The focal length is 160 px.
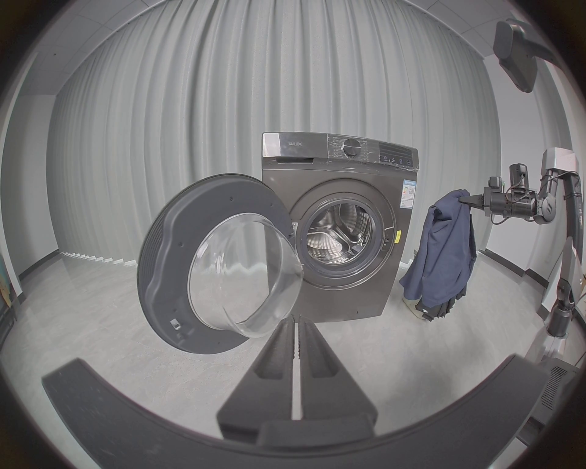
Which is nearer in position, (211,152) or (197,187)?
(197,187)

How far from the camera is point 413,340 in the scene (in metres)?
0.575

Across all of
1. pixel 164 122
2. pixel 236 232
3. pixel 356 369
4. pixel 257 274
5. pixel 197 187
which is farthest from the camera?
pixel 164 122

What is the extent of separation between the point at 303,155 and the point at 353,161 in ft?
0.561

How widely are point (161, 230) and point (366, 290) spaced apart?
0.771m

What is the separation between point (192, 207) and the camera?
23.5 cm

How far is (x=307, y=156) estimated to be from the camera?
477 millimetres

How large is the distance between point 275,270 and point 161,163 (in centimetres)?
118.3

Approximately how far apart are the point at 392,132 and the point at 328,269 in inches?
45.71

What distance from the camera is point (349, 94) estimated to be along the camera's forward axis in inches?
32.43

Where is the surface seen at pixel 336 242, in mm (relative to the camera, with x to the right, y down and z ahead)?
(256, 49, 914)

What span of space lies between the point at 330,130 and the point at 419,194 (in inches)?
33.95

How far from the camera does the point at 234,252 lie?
1.138 ft

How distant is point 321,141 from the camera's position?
47.1 cm

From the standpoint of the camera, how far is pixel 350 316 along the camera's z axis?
732mm

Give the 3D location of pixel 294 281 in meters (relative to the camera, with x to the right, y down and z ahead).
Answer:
(0.006, 0.136, 0.440)

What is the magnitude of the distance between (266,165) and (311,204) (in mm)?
205

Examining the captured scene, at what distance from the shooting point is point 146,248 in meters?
0.197

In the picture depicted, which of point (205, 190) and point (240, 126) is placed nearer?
point (205, 190)

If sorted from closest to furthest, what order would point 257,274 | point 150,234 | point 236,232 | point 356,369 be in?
1. point 150,234
2. point 236,232
3. point 257,274
4. point 356,369

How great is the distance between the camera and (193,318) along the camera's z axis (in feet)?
0.859

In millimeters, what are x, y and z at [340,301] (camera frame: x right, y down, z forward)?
(222, 317, 690)
